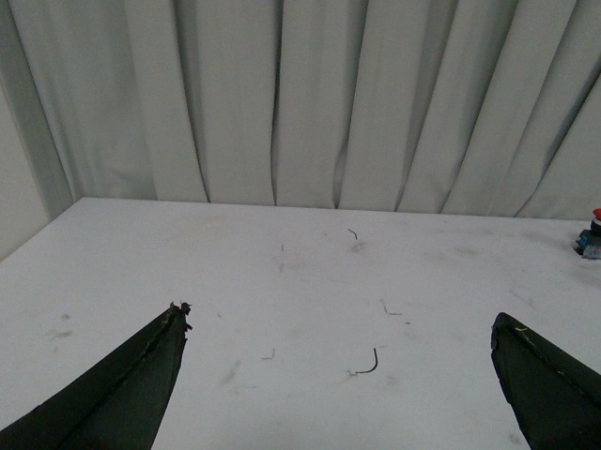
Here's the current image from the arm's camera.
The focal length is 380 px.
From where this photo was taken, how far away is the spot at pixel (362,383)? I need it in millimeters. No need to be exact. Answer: 386 millimetres
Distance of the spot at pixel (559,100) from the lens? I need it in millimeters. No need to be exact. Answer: 563 millimetres
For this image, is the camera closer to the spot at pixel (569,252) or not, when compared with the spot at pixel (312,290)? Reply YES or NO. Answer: NO
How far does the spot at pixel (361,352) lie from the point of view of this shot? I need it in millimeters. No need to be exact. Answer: 421 millimetres
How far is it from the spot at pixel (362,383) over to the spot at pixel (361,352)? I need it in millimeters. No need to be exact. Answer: 41 millimetres
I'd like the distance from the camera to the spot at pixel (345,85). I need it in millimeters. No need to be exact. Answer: 570 millimetres
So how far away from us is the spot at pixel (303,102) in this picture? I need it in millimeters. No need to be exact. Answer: 582 millimetres
